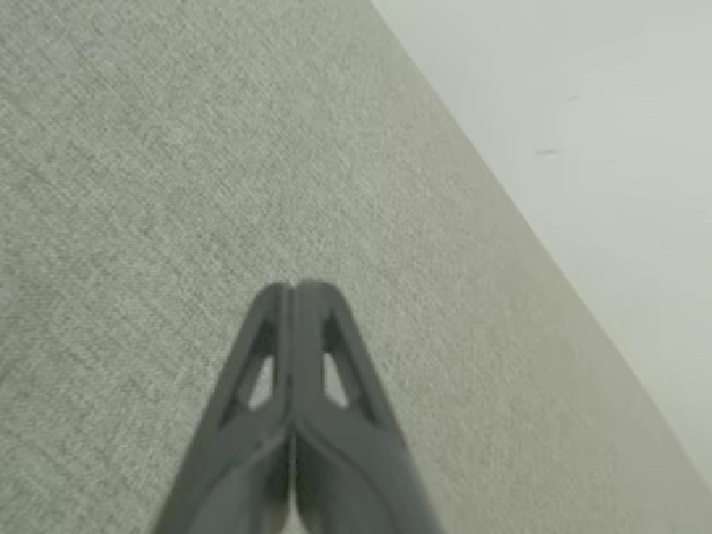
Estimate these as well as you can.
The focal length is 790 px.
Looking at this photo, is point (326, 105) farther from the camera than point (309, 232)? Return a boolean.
True
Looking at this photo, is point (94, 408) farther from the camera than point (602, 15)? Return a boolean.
False
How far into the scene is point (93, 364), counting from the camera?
16.4cm.
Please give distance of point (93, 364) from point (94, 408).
1.0cm.
